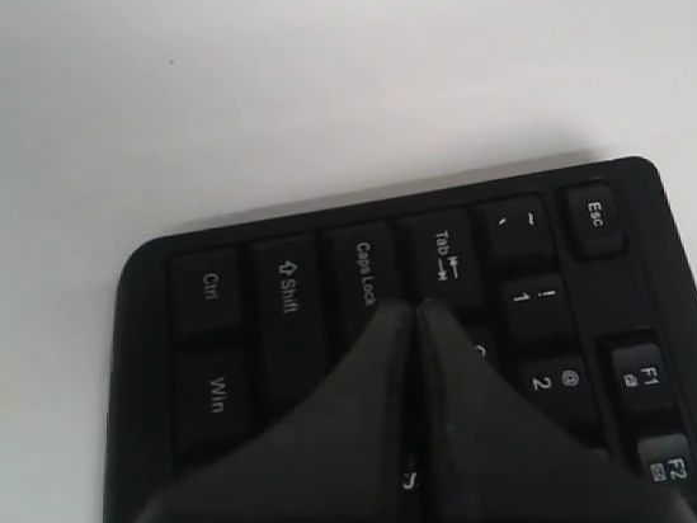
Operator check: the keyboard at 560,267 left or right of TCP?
Right.

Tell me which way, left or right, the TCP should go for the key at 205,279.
Left.

